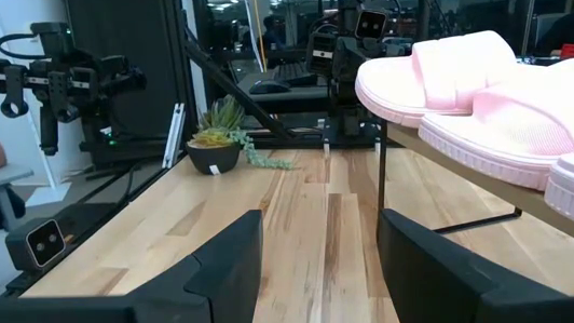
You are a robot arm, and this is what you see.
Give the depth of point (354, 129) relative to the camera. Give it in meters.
0.748 meters
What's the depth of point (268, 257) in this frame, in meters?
0.407 meters
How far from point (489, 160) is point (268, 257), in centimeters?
27.1 centimeters
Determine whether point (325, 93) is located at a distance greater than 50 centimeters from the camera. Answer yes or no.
Yes
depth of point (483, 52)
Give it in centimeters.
29.5 centimeters
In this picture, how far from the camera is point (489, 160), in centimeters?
20.5 centimeters
